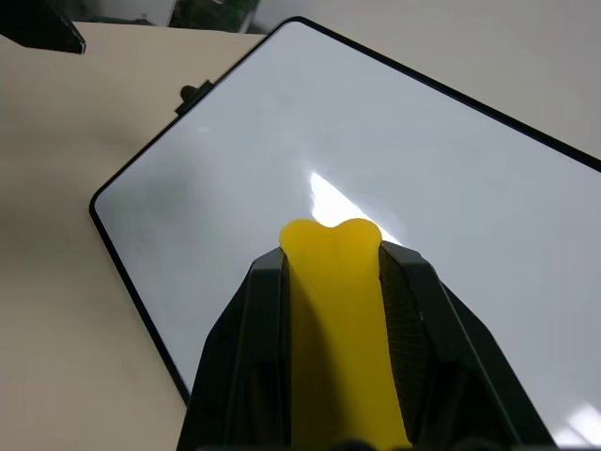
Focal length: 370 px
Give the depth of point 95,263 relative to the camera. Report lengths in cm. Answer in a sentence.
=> Point 95,263 appears at a camera distance of 23.7 cm.
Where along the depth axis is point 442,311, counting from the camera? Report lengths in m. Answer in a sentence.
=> The z-distance from the camera to point 442,311 is 0.068 m.
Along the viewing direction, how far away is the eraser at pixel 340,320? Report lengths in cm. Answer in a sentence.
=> Measured from the camera, the eraser at pixel 340,320 is 8.9 cm away.
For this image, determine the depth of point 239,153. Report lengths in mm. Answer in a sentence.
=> Point 239,153 lies at roughly 222 mm from the camera.
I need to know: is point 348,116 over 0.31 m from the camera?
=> no
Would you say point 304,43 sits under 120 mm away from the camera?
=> no
